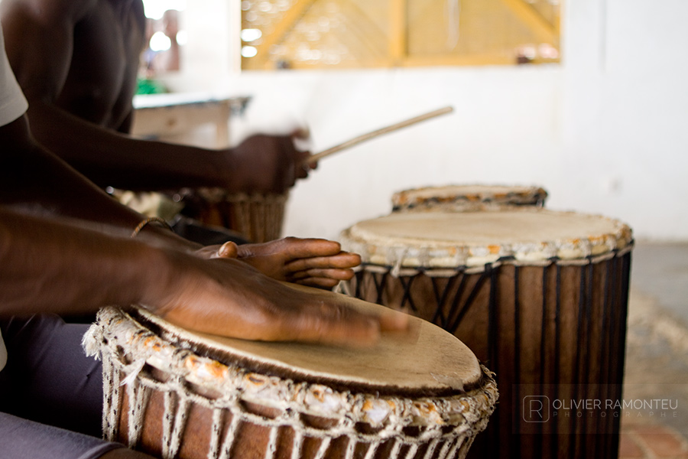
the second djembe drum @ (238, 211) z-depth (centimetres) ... 193.6
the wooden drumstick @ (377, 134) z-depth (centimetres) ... 164.7
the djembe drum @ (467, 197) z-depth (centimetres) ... 163.6
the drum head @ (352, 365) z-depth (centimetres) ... 92.0
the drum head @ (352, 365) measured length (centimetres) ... 32.3
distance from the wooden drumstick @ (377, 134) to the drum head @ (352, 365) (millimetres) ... 783
